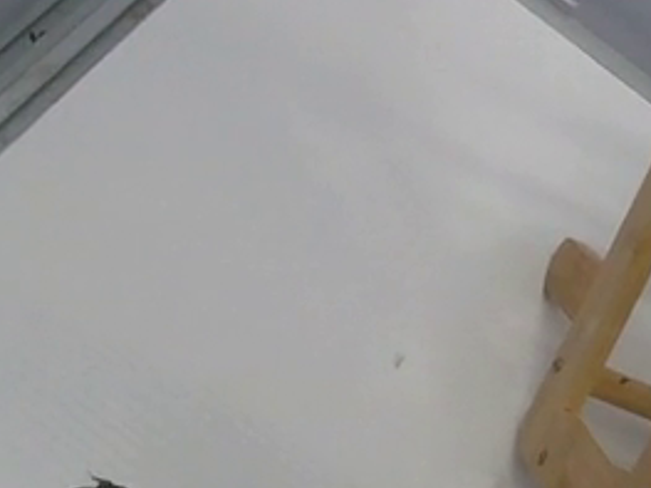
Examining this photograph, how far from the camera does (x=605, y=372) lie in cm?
46.9

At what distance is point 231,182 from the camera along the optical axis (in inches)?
20.32

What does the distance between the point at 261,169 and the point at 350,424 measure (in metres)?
0.132

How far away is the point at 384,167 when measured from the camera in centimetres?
54.7

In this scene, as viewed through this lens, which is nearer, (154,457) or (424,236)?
(154,457)

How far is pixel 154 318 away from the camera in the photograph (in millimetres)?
470

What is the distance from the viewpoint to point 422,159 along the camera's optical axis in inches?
21.91

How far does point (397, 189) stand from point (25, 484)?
230 mm

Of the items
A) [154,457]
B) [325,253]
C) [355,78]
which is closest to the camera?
[154,457]

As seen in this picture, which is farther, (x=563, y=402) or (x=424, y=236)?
(x=424, y=236)

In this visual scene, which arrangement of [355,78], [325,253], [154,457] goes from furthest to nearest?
[355,78] > [325,253] > [154,457]

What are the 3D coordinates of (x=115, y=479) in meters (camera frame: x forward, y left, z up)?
(0.430, 0.084, -0.095)

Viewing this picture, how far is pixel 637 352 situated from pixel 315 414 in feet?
0.592

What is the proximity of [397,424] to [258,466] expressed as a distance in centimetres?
6.8

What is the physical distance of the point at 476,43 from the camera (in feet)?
1.994

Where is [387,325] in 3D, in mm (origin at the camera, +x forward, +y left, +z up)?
(502, -29, -39)

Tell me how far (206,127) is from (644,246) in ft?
0.698

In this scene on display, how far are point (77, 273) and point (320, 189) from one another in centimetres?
12.5

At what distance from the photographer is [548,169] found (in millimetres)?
579

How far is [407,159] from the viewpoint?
0.554 meters

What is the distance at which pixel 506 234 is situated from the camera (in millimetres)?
549

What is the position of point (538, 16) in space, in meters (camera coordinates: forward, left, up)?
(0.636, -0.124, 0.130)

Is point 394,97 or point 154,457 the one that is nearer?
point 154,457
